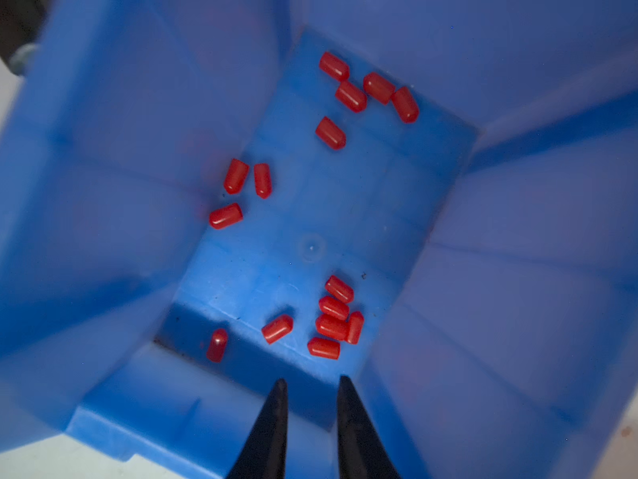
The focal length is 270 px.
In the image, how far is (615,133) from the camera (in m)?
0.089

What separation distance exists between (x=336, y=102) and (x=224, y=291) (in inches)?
5.05

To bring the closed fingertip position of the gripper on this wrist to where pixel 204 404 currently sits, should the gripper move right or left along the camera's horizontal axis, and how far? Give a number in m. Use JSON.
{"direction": "left", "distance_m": 0.062}

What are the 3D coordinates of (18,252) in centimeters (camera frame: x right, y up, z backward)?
(-7.6, -0.3, -6.7)

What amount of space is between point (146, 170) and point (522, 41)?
0.147 metres

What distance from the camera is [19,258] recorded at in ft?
0.220

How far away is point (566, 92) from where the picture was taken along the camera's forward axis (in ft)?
0.359

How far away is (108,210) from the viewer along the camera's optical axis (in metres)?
0.087

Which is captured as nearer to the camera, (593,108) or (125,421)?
(593,108)

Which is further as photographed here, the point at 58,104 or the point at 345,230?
the point at 345,230

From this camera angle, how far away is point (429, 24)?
117 millimetres

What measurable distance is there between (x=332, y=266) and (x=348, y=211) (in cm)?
3.3

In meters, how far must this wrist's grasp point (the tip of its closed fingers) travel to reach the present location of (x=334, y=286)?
0.074

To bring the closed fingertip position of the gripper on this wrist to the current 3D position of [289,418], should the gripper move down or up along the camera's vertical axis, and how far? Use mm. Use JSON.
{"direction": "down", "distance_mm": 54}

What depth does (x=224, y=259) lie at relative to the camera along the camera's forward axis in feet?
0.540

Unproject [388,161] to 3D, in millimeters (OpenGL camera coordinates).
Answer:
(43, 45, -165)

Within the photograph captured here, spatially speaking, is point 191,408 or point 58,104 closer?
point 58,104

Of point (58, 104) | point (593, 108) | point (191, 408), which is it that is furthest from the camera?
point (191, 408)

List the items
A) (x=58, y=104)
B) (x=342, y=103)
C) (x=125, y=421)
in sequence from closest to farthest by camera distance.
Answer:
(x=58, y=104), (x=125, y=421), (x=342, y=103)

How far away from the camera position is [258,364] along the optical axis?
0.169 meters

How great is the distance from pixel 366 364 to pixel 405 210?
94 mm

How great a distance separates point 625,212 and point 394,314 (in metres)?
0.111

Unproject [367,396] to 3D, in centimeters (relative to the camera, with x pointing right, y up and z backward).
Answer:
(2.8, -8.4, -15.5)

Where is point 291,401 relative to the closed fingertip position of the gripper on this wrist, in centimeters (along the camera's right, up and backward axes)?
(-1.7, -4.7, -7.7)

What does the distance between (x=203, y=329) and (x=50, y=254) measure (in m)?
0.104

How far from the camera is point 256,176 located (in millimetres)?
157

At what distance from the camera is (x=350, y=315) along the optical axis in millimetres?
170
